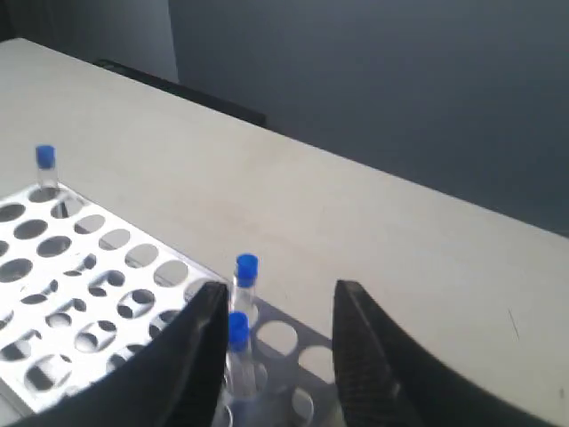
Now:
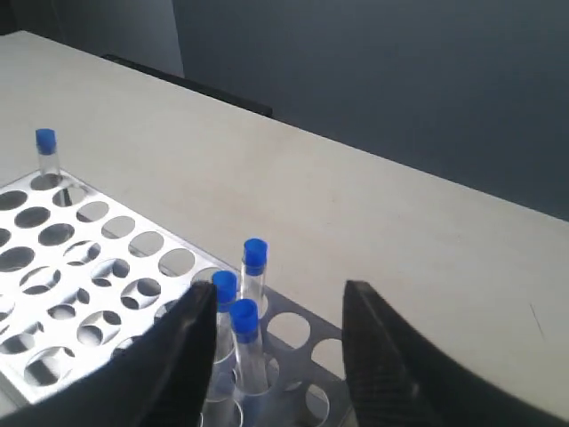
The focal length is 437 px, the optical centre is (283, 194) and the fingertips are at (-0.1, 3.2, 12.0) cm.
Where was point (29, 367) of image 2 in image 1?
[28, 374]
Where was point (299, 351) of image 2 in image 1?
[286, 358]
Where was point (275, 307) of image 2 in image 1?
[264, 315]
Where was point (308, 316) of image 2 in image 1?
[295, 324]
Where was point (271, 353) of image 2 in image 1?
[260, 360]
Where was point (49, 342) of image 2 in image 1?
[46, 349]
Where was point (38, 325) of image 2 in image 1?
[35, 333]
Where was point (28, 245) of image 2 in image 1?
[27, 257]
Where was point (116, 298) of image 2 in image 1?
[112, 307]
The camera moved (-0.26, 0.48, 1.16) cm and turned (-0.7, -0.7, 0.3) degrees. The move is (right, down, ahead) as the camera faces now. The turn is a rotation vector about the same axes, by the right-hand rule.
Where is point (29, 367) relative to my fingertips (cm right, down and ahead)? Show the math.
In image 1: (28, 374)
Lens distortion: small
With the camera's turn undone = (28, 374) rotated by (0.7, 0.7, -0.3) degrees = (37, 368)
Disparity in x = 37 - 29 = 8 px, too small to triangulate
Depth by eye: about 20.1 cm
Right of the camera: about -11.5 cm
Down from the camera: about 7.9 cm
Offset = (right, down, depth) - fingertips = (-11.5, 7.9, 20.1) - (-0.1, 3.2, 12.0) = (-11.4, 4.7, 8.1) cm
If I closed now, would that point be between the fingertips? no
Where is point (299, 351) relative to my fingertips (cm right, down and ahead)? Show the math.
In image 1: (286, 358)
Lens distortion: small
With the camera's turn undone = (286, 358) rotated by (0.7, 0.7, -0.3) degrees = (292, 352)
Disparity in x = 292 - 299 = -7 px, too small to triangulate
Depth by eye: about 20.5 cm
Right of the camera = (x - centre x) * depth / focal length = (299 - 283) * 20.5 / 437 = 0.8 cm
Down from the camera = (y - centre y) * depth / focal length = (351 - 194) * 20.5 / 437 = 7.4 cm
Offset = (right, down, depth) - fingertips = (0.8, 7.4, 20.5) - (-0.1, 3.2, 12.0) = (0.9, 4.2, 8.5) cm
If I closed now, would that point be between the fingertips? no
